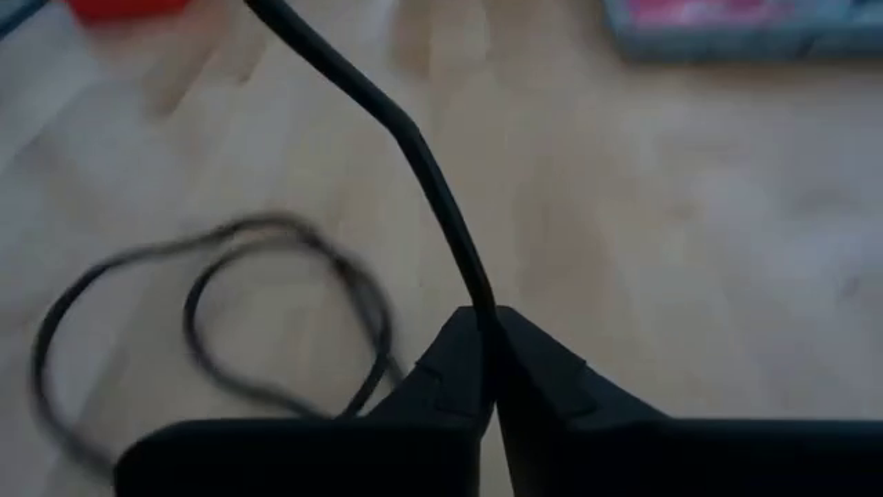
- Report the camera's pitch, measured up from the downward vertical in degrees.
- 39°
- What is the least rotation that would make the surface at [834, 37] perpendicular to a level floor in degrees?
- 0°
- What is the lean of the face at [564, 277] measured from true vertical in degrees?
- 90°
